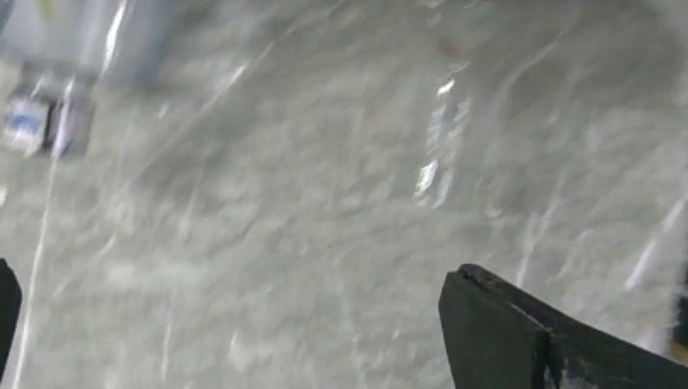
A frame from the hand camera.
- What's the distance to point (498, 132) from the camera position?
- Approximately 0.338 m.
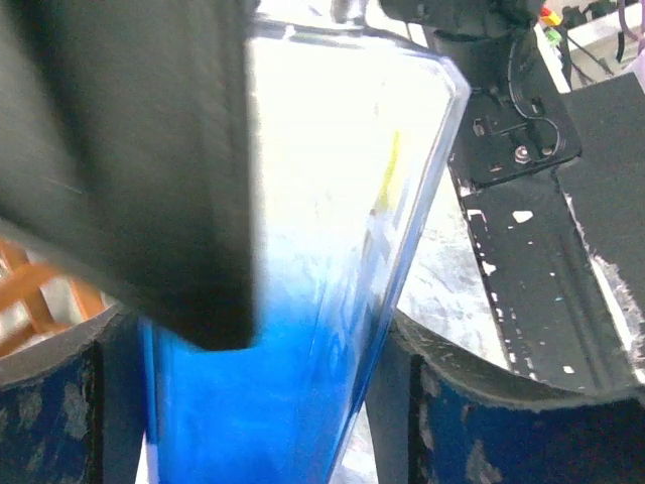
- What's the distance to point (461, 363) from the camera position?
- Approximately 0.094 m.
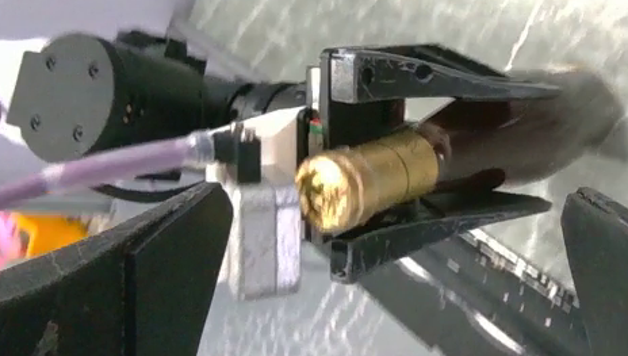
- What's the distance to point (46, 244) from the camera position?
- Approximately 0.951 m.
